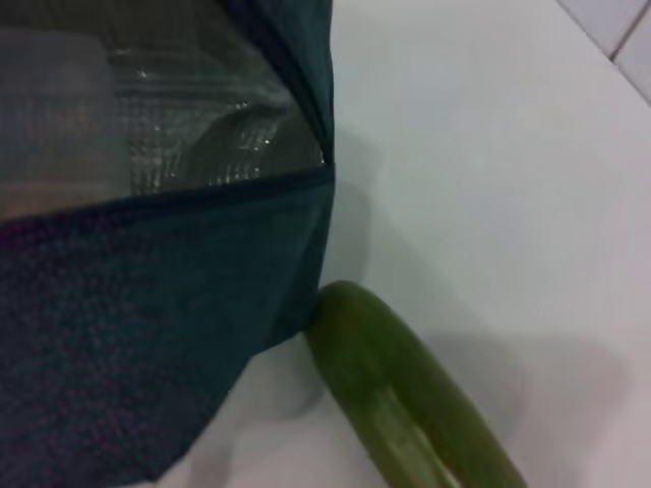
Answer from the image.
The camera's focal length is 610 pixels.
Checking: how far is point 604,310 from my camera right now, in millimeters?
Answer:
It's roughly 309 mm from the lens.
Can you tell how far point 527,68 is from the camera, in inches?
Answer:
Maybe 15.0 in.
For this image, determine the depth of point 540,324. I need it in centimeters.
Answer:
Its depth is about 30.4 cm.
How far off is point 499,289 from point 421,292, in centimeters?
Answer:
Close to 4.0 cm.
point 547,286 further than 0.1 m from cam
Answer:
Yes
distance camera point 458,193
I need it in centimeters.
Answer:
The camera is 33.7 cm from point 458,193.
